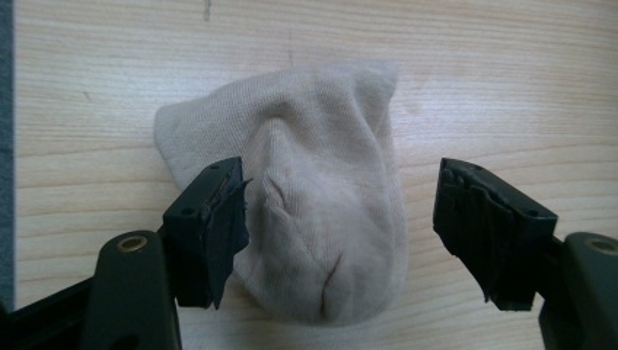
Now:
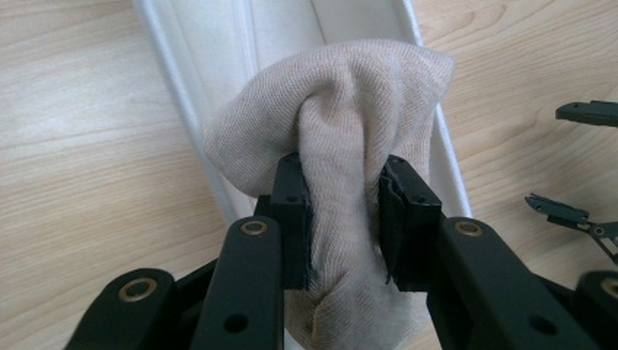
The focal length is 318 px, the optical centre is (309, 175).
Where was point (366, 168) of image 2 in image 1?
moved
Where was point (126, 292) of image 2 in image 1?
on the gripper
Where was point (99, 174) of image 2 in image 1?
[559, 29]
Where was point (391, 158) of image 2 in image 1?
moved
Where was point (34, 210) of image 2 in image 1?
[487, 44]
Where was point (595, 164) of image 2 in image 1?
out of view
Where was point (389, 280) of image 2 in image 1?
on the gripper
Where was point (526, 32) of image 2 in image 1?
out of view
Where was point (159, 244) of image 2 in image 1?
[594, 139]
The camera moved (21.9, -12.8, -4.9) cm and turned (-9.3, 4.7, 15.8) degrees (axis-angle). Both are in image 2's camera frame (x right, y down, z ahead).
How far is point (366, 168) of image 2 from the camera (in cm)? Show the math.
In image 1: it moved, so can't triangulate
Depth ≈ 9.8 cm
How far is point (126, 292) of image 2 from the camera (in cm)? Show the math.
In image 1: it moves with the camera, so can't triangulate
Depth ≈ 5.8 cm
